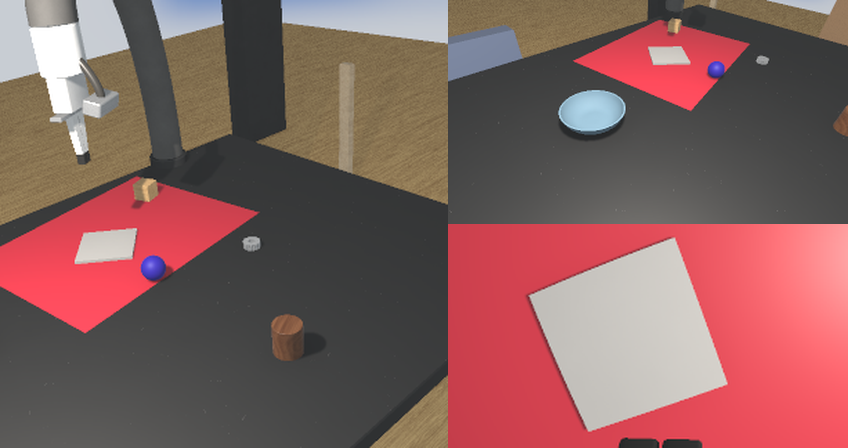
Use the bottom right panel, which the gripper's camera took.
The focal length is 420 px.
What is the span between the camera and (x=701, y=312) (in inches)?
10.75

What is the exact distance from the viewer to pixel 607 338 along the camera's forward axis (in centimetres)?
28.1

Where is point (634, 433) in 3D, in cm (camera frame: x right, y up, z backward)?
(-1.0, -7.1, -30.0)

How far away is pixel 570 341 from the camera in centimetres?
28.3

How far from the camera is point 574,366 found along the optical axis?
0.29 metres

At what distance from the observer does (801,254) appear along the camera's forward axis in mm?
266

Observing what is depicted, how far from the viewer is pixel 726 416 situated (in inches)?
11.51

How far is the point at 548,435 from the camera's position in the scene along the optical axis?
305mm

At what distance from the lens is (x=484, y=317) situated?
0.949 feet

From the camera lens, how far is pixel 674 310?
0.27 metres
